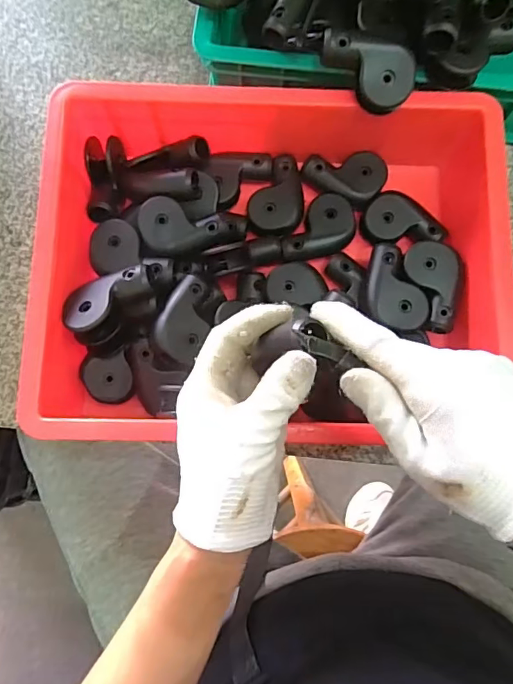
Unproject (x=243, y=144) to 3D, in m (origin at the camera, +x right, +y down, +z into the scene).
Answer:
(-0.011, -0.168, 0.424)

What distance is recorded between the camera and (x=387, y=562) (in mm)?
455

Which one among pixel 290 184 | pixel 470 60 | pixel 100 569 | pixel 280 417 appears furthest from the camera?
pixel 100 569

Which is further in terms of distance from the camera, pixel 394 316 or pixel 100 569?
pixel 100 569

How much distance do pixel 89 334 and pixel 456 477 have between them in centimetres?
27.4

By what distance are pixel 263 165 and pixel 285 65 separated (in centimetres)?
7.7

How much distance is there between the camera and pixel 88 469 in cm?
47.8

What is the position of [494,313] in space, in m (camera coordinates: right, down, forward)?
(0.168, -0.020, 0.351)

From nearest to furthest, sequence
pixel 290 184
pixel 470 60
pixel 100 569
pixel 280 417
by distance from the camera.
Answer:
pixel 280 417, pixel 470 60, pixel 290 184, pixel 100 569

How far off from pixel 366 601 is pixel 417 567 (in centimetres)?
6.8

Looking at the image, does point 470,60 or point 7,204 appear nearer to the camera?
point 470,60

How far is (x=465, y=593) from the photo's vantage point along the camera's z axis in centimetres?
42.7

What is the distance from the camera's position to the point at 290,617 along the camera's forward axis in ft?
1.336

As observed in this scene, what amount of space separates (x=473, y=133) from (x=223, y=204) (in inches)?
8.13

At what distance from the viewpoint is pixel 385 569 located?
1.487 feet

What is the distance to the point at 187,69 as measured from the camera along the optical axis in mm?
471

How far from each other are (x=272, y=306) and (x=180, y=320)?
0.112 m

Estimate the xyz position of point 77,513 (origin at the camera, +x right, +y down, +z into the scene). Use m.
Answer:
(-0.171, 0.164, 0.475)

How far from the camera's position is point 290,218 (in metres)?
0.424

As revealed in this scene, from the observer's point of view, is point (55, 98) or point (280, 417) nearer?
point (280, 417)

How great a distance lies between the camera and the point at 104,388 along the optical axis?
1.297 feet

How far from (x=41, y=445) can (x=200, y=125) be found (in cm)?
34.0

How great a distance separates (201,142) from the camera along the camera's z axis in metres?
0.405
